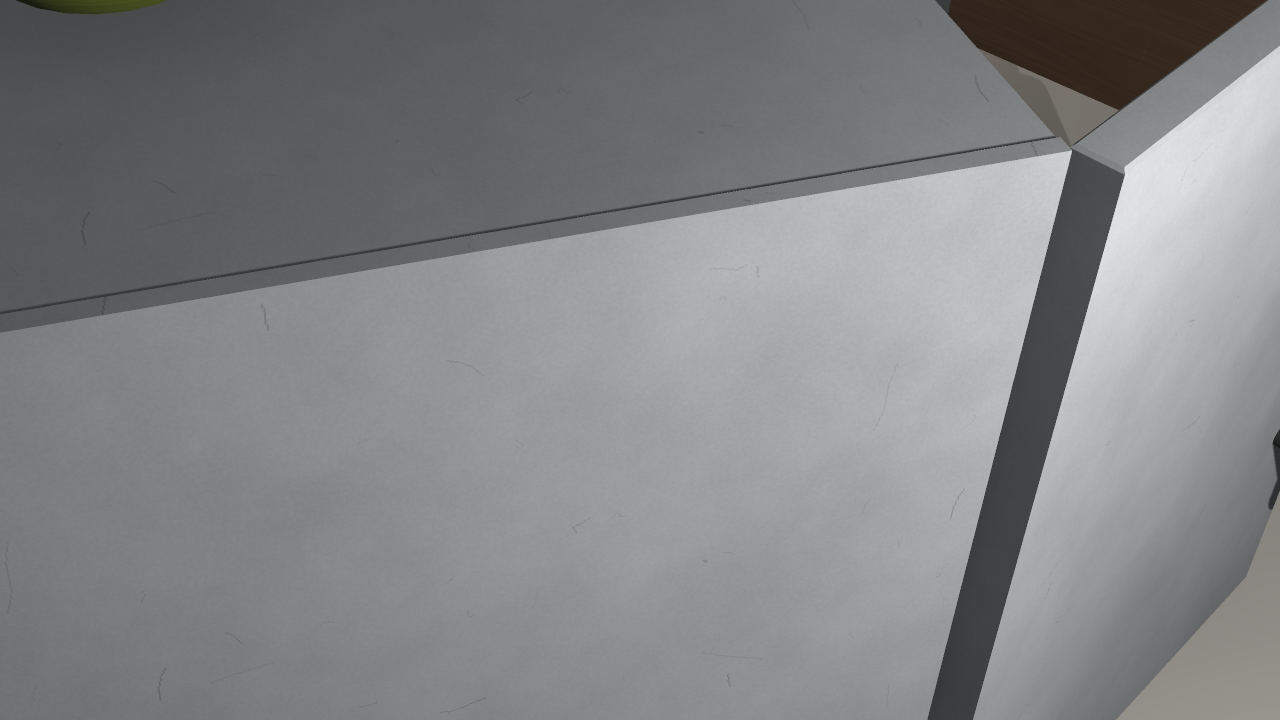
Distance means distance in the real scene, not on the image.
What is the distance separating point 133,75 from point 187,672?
0.130m

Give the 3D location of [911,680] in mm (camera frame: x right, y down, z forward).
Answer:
(74, 87, 534)

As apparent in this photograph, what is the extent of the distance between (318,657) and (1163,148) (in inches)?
8.64

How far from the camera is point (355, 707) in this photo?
0.459 m

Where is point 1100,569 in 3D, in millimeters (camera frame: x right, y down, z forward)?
(133, 61, 569)

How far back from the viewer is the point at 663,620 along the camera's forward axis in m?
0.479

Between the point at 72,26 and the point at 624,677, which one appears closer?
the point at 72,26

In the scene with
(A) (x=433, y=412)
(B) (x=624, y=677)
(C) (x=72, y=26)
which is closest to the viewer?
(A) (x=433, y=412)

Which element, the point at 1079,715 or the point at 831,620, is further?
the point at 1079,715

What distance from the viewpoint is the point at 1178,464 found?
579mm

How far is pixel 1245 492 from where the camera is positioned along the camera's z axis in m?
0.671

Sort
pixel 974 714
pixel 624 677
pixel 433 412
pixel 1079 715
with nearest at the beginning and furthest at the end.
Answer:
pixel 433 412 < pixel 624 677 < pixel 974 714 < pixel 1079 715

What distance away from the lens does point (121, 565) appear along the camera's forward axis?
1.325 feet

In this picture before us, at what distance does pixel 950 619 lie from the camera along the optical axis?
20.55 inches

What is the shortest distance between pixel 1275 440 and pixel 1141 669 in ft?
0.300

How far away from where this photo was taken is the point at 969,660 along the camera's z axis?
530 mm

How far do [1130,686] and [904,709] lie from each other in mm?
169

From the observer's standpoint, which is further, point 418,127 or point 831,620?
point 831,620

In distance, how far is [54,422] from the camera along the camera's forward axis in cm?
37.4

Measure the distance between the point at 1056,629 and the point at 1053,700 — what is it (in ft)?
0.159

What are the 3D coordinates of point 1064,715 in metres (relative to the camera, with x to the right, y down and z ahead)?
(0.135, 0.113, 0.624)

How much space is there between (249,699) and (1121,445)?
236 millimetres

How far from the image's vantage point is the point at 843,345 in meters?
0.437
